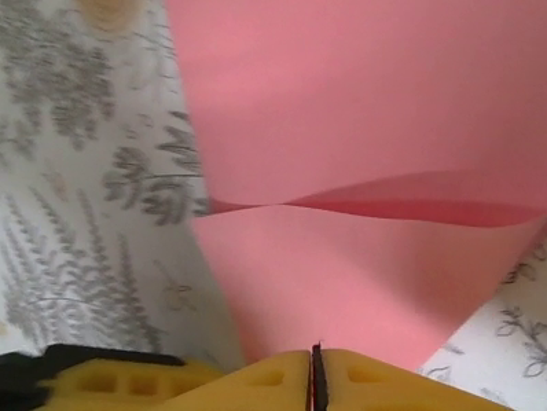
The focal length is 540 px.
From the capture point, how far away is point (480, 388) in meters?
0.106

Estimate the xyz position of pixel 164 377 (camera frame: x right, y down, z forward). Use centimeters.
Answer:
(-3.0, 4.7, 15.3)

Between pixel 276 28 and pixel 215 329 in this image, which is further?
pixel 215 329

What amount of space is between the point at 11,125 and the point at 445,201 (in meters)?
0.198

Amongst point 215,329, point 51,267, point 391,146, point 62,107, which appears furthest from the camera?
point 51,267

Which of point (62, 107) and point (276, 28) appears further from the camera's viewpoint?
point (62, 107)

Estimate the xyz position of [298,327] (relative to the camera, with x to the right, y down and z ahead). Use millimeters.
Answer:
(7, 31, 138)

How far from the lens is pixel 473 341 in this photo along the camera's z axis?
0.104 metres

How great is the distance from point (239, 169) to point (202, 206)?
21mm

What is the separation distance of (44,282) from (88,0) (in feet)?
0.463

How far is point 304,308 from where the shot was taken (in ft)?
0.440

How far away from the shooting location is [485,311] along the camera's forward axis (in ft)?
0.328

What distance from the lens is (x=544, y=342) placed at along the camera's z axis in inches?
3.67

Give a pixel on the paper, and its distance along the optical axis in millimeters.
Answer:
(374, 48), 100 millimeters

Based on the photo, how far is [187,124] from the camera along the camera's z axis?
147mm

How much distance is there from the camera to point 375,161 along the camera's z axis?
0.107 metres

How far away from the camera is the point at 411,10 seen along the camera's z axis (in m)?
0.092
